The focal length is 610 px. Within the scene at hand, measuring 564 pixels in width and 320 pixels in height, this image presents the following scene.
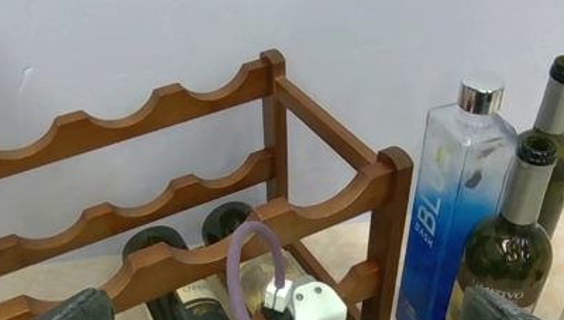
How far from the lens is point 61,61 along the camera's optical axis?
0.653 m

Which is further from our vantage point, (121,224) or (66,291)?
(66,291)

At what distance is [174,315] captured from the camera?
597 mm

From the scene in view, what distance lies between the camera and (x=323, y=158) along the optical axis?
31.60 inches

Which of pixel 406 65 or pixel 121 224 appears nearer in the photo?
pixel 121 224

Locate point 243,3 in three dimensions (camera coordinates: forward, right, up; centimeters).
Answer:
(65.4, -4.0, 16.1)

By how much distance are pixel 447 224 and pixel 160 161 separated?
36.4 centimetres

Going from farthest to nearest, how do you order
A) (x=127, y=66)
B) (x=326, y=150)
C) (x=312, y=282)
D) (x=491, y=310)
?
(x=326, y=150) → (x=127, y=66) → (x=312, y=282) → (x=491, y=310)

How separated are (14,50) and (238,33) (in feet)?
0.758

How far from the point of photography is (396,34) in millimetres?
707

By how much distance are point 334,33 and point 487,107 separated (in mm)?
249

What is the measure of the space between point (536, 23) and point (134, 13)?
1.497 ft

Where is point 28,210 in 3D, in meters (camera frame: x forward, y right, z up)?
(0.751, -0.313, -0.064)

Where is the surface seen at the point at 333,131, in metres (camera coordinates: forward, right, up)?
(0.547, 0.046, 0.024)

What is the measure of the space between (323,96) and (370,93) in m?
0.058

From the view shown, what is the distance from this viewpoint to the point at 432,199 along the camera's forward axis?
0.551 meters

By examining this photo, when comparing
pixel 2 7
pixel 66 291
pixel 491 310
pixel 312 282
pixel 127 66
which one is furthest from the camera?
pixel 66 291

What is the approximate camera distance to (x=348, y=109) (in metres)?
0.753

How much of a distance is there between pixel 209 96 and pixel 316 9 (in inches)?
6.17

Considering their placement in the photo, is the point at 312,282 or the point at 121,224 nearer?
the point at 312,282

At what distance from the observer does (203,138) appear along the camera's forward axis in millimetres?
736

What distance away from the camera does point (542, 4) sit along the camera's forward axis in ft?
2.347

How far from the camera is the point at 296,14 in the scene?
26.49 inches
